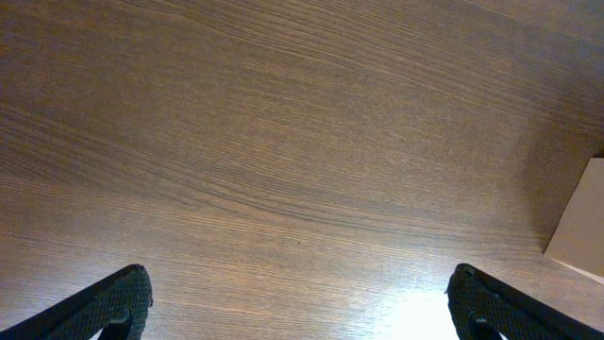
### How far off is the cardboard box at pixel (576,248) from the hand's fingertips? Answer in a sentence.
That's about 41.6 cm.

